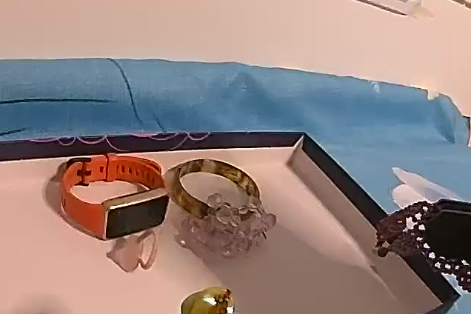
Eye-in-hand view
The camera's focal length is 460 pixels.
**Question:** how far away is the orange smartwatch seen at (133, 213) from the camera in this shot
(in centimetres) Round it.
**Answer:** about 25 cm

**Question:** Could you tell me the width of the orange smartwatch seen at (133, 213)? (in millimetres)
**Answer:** about 61 mm

